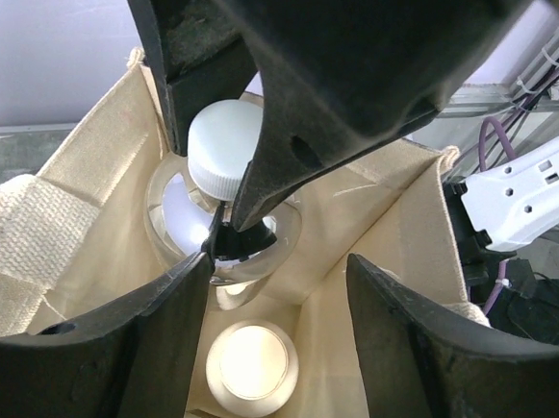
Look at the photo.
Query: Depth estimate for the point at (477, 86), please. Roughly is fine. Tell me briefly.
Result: 0.61 m from the camera.
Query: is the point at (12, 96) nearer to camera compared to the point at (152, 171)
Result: Nope.
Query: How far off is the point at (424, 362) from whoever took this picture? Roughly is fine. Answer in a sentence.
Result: It's 0.07 m away.
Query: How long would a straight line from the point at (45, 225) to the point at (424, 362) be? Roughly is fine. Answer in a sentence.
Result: It's about 0.13 m.
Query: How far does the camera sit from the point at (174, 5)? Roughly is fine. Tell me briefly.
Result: Somewhere near 0.09 m.
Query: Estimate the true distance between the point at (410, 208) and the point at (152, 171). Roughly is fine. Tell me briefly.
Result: Best guess: 0.12 m.
